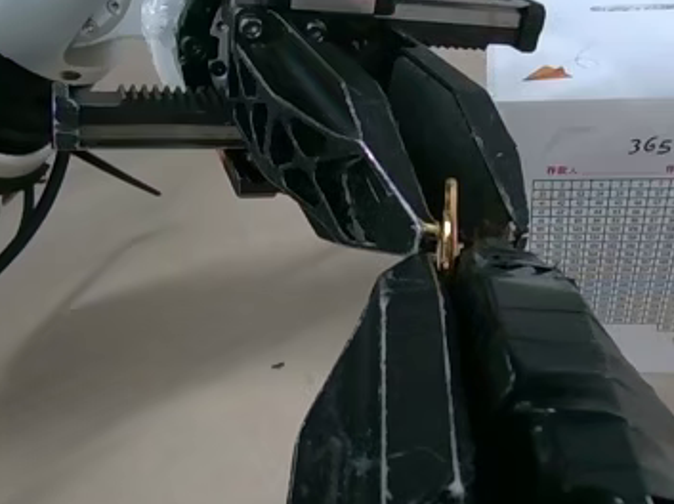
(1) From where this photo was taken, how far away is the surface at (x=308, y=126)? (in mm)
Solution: From the viewpoint of this photo, the surface at (x=308, y=126) is 123 mm away.
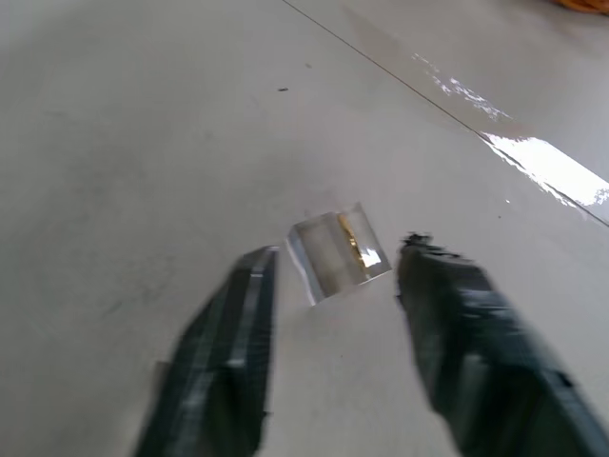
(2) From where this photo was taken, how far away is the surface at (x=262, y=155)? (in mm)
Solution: From the viewpoint of this photo, the surface at (x=262, y=155) is 163 mm away.
